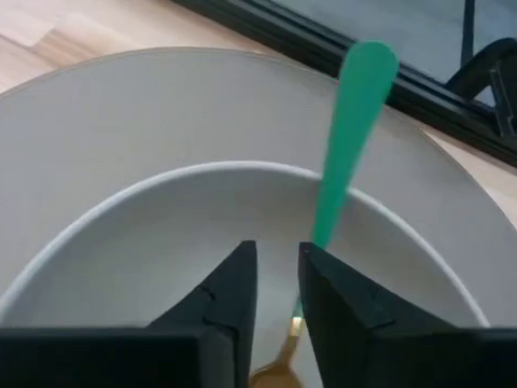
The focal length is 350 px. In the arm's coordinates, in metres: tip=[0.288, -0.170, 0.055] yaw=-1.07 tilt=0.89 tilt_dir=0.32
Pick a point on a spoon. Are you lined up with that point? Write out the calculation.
Spoon: at (336, 162)
Going straight down, the gripper lands at: (235, 303)
Error right in the image ≈ 0.018 m
Error up in the image ≈ 0.031 m
Image right, in the arm's axes = (cos(yaw), sin(yaw)) = (cos(-1.07), sin(-1.07)) = (0.480, -0.877)
Image up, in the arm's axes = (-sin(yaw), cos(yaw)) = (0.877, 0.480)
Move = error right · image right + error up · image up = 0.018 · (0.480, -0.877) + 0.031 · (0.877, 0.480) = (0.036, -0.001) m
New position = tip + move = (0.288, -0.170) + (0.036, -0.001) = (0.324, -0.171) m
Length of the move = √(0.036² + (-0.001)²) = 0.036 m
Lined up (within 0.02 m)? 0.036 ≥ 0.02, so no
